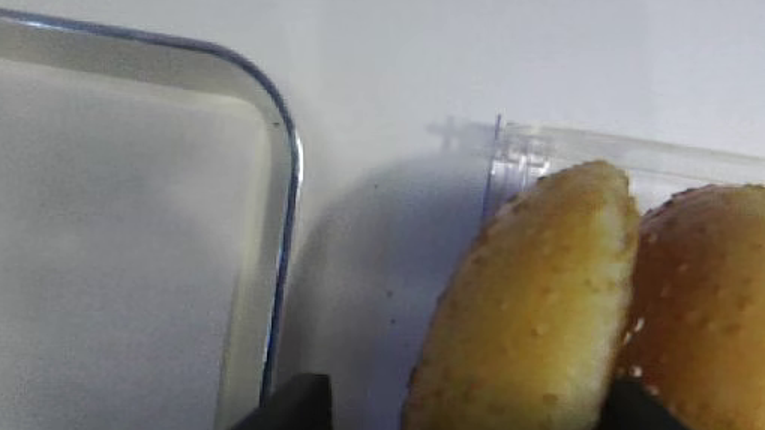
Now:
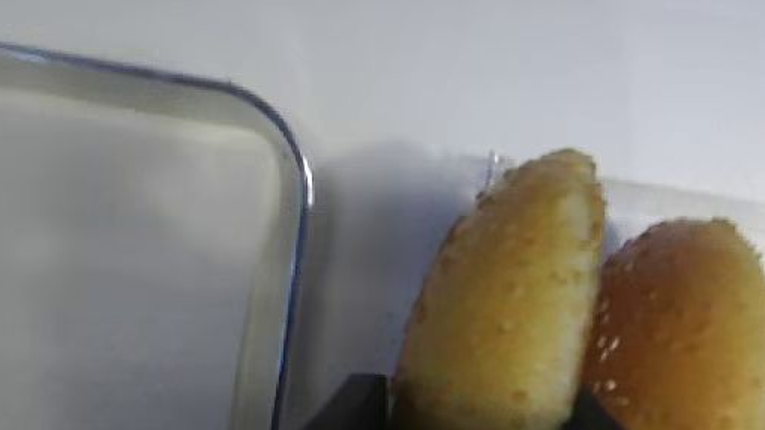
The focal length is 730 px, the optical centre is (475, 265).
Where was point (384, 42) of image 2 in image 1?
[380, 3]
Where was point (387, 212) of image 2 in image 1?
[387, 188]
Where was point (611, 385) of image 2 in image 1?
[636, 372]
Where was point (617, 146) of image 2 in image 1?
[636, 111]
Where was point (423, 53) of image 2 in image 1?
[423, 13]
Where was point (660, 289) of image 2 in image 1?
[693, 263]
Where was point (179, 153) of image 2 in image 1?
[162, 128]
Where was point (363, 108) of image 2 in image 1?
[359, 76]
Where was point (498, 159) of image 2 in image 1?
[506, 124]
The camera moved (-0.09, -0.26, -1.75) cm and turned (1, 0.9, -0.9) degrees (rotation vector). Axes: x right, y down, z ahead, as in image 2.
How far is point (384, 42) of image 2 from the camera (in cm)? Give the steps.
Match in image 1: (380, 3)
Lens distortion: small
Corrected for the turn = (380, 3) rotated by (-1, -0.9, 0.9) degrees = (373, 15)
Parallax in y = 15 - 42 = -27 px
Pixels from centre = 15 - 265 = -250 px
Depth = (focal length * move down - pixels from centre * move ahead) / parallax = (730 * (-0.26) - (-250) * (-1.75)) / (-27) = (-189.8 - 437.5) / (-27) = -627.3 / (-27) = 23.2 cm
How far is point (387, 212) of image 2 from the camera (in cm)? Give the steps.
Match in image 1: (387, 188)
Lens distortion: small
Corrected for the turn = (387, 188) rotated by (-1, -0.9, 0.9) degrees = (377, 199)
Parallax in y = 199 - 212 = -13 px
Pixels from centre = 199 - 265 = -66 px
Depth = (focal length * move down - pixels from centre * move ahead) / parallax = (730 * (-0.26) - (-66) * (-1.75)) / (-13) = (-189.8 - 115.5) / (-13) = -305.3 / (-13) = 23.5 cm
